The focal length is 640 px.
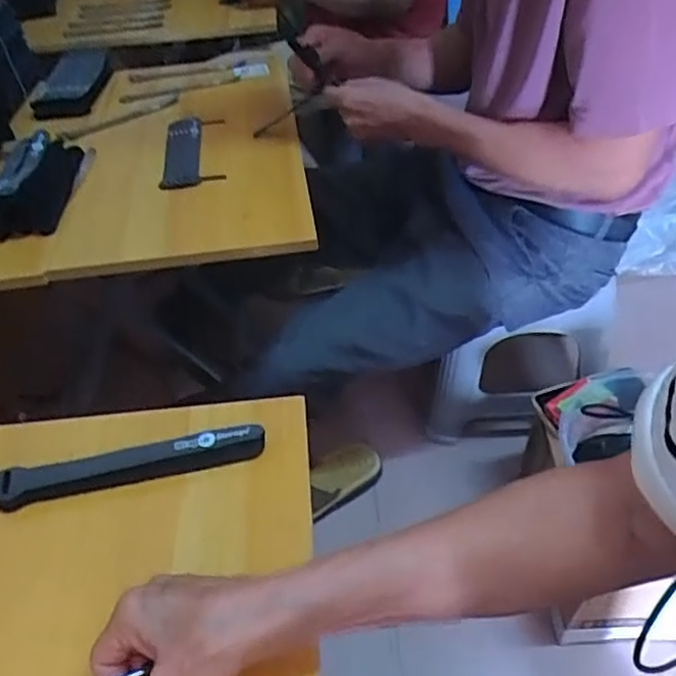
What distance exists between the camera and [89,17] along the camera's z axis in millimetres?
1345

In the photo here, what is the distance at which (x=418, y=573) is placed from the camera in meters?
0.34

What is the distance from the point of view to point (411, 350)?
33.22 inches

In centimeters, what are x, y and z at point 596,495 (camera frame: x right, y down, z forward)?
(13.7, 8.3, 34.1)

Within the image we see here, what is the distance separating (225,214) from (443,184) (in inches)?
16.42

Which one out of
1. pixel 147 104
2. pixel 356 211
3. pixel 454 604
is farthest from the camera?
pixel 356 211

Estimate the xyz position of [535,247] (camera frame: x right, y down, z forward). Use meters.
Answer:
(0.257, -0.117, 0.842)

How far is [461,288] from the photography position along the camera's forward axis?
0.85 metres

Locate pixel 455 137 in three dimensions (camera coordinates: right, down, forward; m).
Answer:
(0.138, -0.235, 0.761)

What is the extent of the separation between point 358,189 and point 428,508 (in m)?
0.53

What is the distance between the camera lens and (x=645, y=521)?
34.1 centimetres

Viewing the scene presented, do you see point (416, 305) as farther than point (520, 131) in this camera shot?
Yes

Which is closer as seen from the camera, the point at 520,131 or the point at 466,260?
the point at 520,131

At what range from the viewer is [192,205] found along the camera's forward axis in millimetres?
752

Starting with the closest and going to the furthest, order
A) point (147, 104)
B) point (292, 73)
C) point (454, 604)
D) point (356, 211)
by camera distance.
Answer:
point (454, 604)
point (292, 73)
point (147, 104)
point (356, 211)

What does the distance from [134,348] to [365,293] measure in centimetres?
46.1

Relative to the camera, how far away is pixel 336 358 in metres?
0.83

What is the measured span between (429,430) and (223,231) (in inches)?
21.59

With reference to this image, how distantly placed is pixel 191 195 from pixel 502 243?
399mm

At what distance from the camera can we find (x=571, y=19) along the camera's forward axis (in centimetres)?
68.8

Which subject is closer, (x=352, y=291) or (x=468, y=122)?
(x=468, y=122)

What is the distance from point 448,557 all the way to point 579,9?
2.014ft

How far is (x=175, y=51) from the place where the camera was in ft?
4.54
